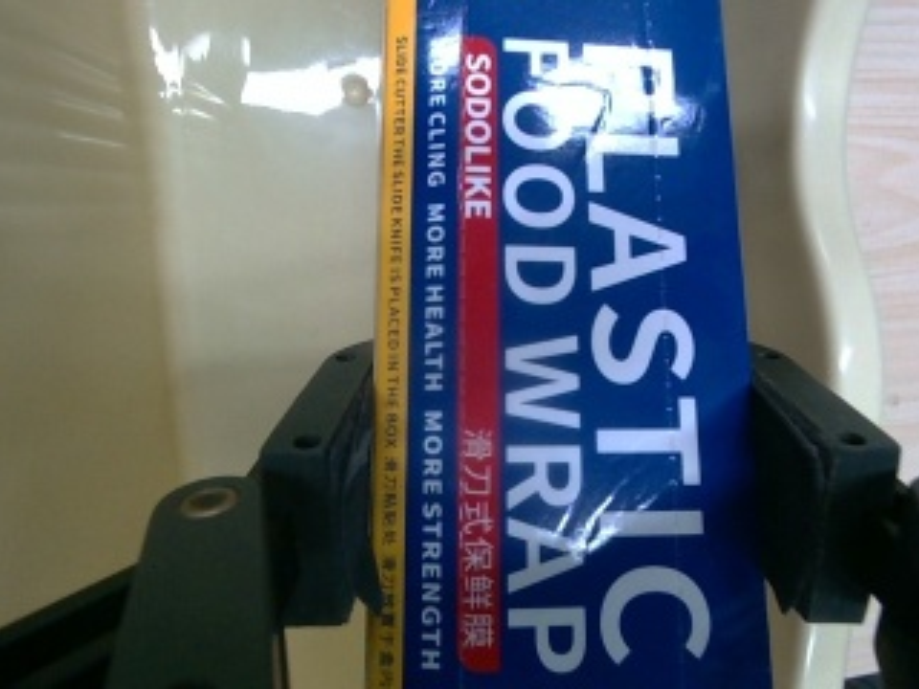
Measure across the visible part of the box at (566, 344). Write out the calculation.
Physical size ≈ 4.7 cm
Opposite edges: (409, 344), (748, 344)
Size in the image = 748 − 409 = 339 px
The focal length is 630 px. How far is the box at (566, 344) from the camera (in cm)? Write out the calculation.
Depth = focal length × physical size ÷ size in the image = 630 × 4.7 ÷ 339 = 8.7 cm
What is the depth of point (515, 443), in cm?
8.3
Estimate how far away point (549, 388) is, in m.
0.08
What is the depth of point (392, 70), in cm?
9.0
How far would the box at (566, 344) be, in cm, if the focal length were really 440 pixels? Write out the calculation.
Depth = focal length × physical size ÷ size in the image = 440 × 4.7 ÷ 339 = 6.1 cm
